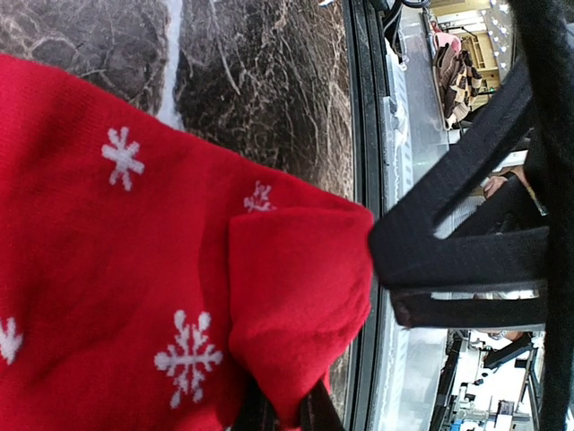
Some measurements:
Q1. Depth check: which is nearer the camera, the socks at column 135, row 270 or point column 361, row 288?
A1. The socks at column 135, row 270

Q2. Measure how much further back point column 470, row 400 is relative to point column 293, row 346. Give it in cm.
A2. 217.4 centimetres

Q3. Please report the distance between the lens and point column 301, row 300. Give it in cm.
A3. 7.5 centimetres

